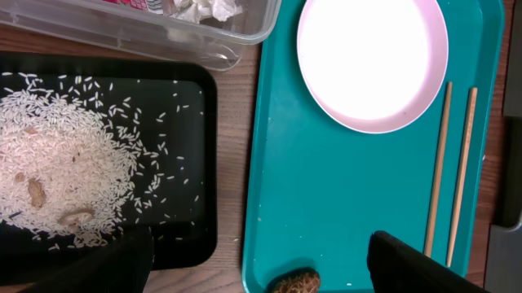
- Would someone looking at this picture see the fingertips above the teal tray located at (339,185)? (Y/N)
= N.
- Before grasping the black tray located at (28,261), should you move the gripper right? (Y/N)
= N.
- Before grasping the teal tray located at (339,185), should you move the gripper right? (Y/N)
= Y.
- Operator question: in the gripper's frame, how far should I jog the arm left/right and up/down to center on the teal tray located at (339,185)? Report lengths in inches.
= right: 3.6, then down: 4.2
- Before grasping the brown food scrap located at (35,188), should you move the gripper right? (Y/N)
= N.
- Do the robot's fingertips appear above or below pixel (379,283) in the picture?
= Above.
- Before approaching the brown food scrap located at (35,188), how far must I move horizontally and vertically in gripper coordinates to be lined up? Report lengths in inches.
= left: 8.1, then down: 2.6
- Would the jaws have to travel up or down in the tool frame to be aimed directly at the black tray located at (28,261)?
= down
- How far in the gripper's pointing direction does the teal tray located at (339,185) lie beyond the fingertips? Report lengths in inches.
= 7.5
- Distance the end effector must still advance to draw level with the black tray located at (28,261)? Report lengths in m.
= 0.099
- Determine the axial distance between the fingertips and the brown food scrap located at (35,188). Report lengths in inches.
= 5.0
